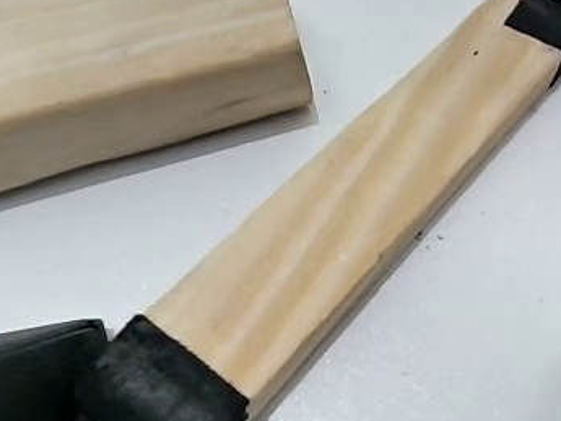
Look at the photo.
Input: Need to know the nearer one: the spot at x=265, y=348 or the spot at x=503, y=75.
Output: The spot at x=265, y=348
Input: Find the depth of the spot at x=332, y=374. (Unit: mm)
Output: ~95 mm
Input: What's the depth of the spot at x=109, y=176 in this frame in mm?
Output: ~126 mm
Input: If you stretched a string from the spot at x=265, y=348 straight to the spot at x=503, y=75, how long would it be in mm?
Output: ~84 mm
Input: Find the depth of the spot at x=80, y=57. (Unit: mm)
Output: ~116 mm
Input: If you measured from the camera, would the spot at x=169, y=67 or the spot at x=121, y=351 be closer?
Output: The spot at x=121, y=351
